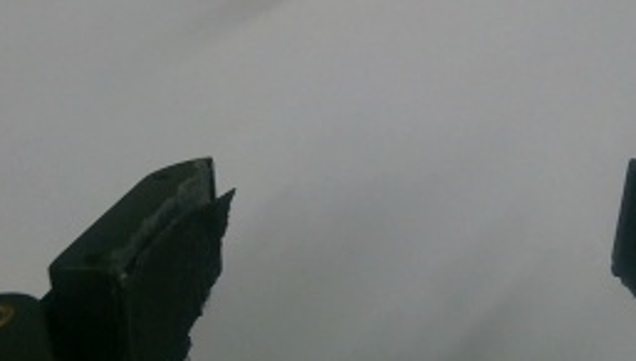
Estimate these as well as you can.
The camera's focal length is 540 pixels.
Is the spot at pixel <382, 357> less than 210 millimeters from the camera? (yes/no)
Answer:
yes
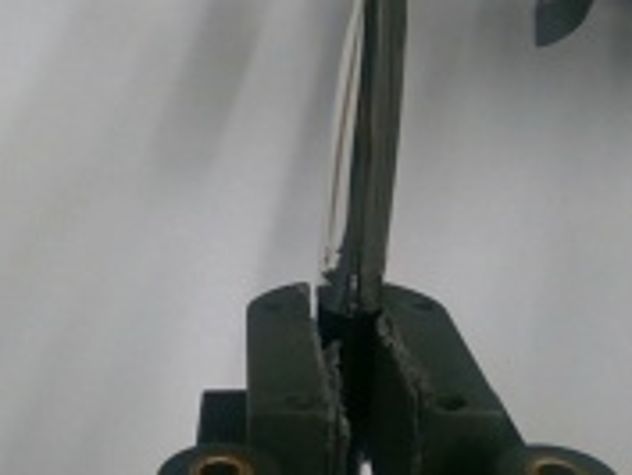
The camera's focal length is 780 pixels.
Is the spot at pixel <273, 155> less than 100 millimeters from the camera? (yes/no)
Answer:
no
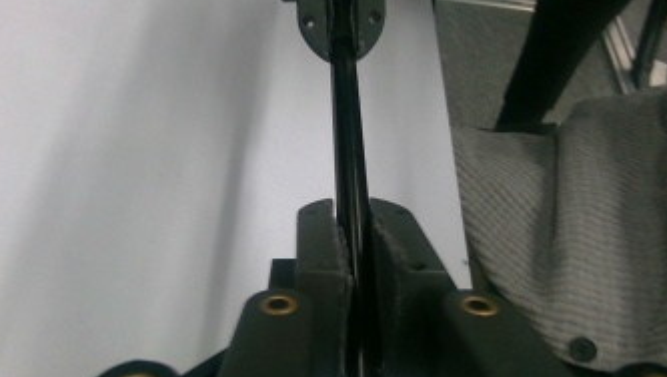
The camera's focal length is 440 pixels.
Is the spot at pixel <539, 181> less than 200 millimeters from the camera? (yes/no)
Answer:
no
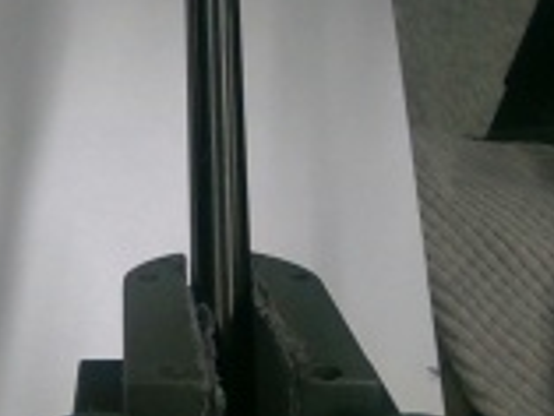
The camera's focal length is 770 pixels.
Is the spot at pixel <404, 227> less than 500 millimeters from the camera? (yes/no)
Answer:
yes
